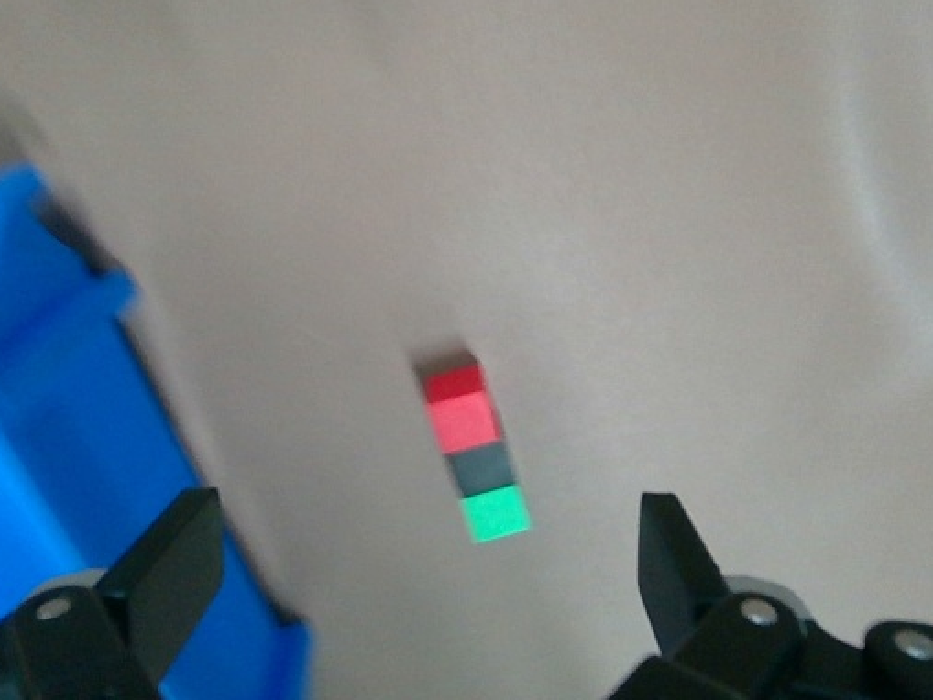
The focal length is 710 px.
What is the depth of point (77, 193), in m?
0.371
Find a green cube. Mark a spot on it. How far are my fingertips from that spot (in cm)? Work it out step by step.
Where the fingertips would meet: pixel (432, 536), depth ~ 16.4 cm
Green cube: pixel (497, 512), depth ~ 45.9 cm
Ahead = object depth - fingertip depth = 45.9 - 16.4 = 29.5 cm
Right of the fingertips ~ 2.4 cm
Down from the fingertips ~ 9.6 cm
Straight-line distance = sqrt(ahead**2 + right**2 + down**2) = sqrt(29.5**2 + 2.4**2 + 9.6**2) = 31.1 cm
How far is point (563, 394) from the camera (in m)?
0.441
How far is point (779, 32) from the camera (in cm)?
37.8
